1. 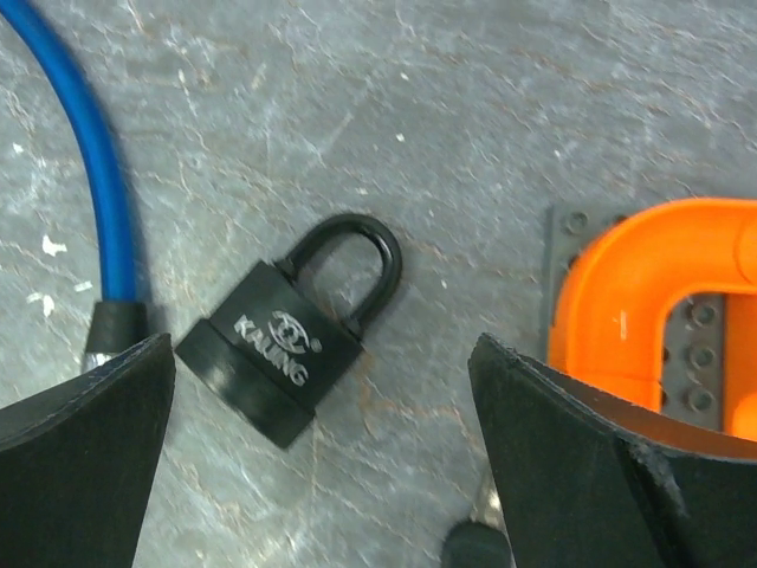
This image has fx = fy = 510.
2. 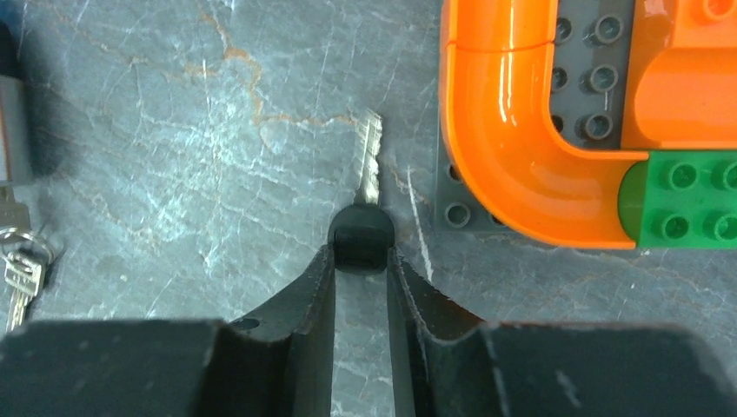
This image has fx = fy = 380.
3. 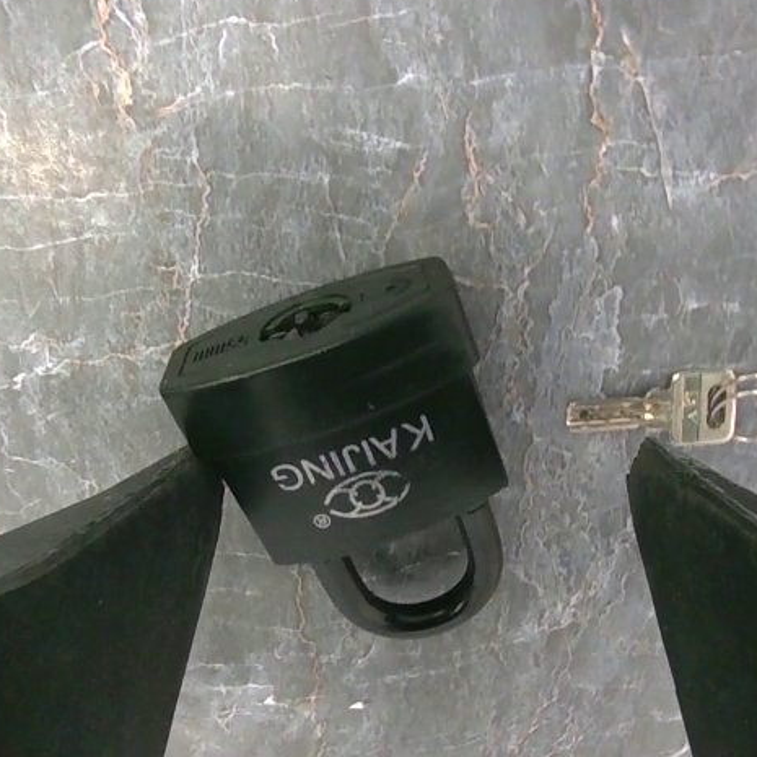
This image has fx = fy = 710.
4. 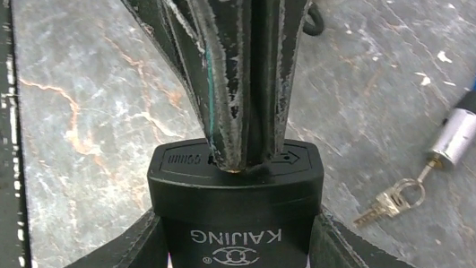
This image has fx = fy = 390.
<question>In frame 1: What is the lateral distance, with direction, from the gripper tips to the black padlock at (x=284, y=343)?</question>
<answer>Left: 0.5 inches.</answer>
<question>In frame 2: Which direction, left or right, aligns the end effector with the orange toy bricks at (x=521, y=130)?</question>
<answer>Right.</answer>
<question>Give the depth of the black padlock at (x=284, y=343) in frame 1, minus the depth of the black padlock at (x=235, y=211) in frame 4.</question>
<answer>2.5 inches.</answer>
